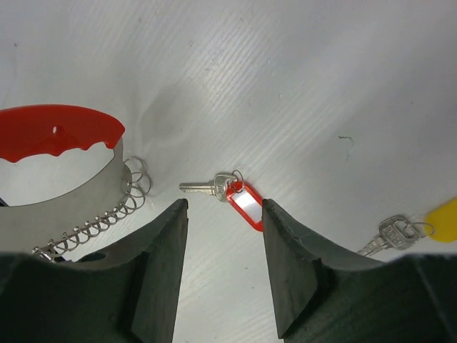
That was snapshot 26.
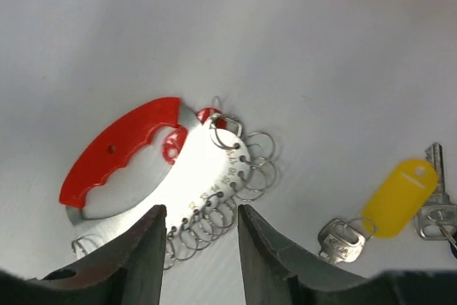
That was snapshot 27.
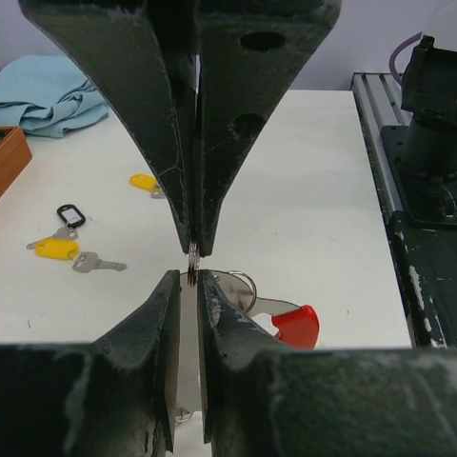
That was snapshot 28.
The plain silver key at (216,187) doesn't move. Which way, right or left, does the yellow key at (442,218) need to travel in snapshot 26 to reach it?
Left.

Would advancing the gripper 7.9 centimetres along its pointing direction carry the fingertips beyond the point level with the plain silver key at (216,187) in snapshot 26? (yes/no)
Yes.

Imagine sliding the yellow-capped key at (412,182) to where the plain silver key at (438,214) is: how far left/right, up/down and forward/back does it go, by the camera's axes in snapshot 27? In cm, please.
1.4 centimetres to the right, 1.7 centimetres down, 0.1 centimetres back.

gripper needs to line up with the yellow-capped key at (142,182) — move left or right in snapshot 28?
Left.

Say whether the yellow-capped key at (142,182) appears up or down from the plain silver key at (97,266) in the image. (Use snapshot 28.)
Up.

